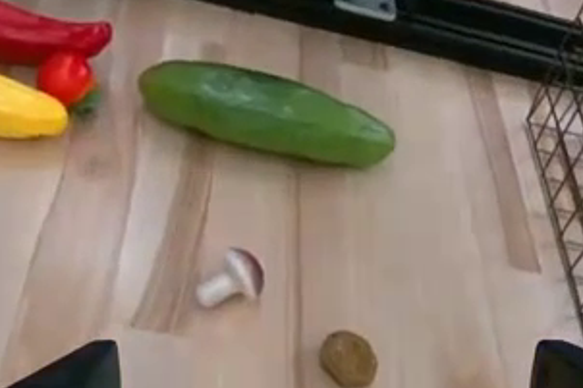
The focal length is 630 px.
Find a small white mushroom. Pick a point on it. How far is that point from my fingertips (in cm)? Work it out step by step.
Where the fingertips would meet: at (344, 374), depth ≈ 10.9 cm
Small white mushroom: at (240, 280), depth ≈ 33.2 cm
Forward = object depth - fingertip depth = 33.2 - 10.9 = 22.3 cm
Right of the fingertips ≈ -3.3 cm
Down from the fingertips ≈ -1.1 cm
Distance = √(forward² + right² + down²) = √(22.3² + (-3.3)² + (-1.1)²) = 22.6 cm
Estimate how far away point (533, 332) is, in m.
0.380
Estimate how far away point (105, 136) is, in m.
0.379
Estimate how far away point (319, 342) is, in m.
0.339
